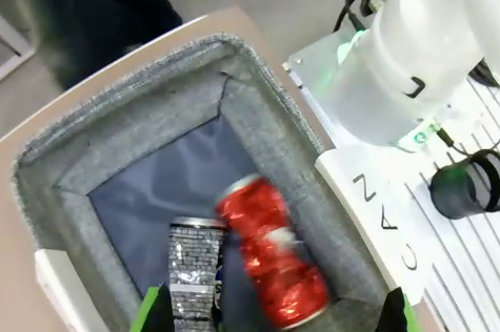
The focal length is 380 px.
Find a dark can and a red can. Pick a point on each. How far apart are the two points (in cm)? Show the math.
Dark can: at (196, 237), depth ≈ 31.0 cm
Red can: at (292, 288), depth ≈ 29.7 cm
Difference in the image plane ≈ 8.7 cm
Depth difference = 31.0 − 29.7 = 1.3 cm
Distance = √(difference in the image plane² + depth difference²) = √(8.7² + 1.3²) = 8.8 cm
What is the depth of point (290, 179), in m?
0.35
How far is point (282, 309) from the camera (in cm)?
29.6
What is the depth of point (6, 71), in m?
1.26
